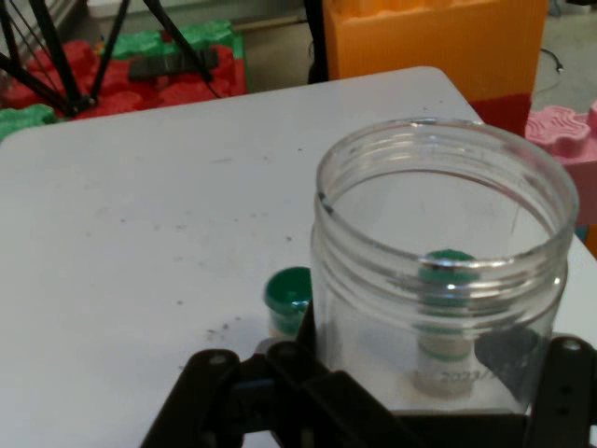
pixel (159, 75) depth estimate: 38.0 in
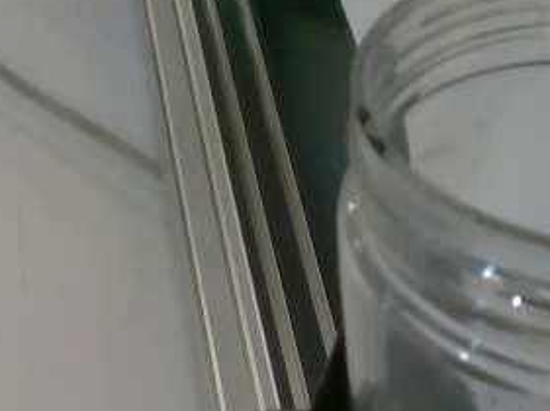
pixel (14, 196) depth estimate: 25.7 in
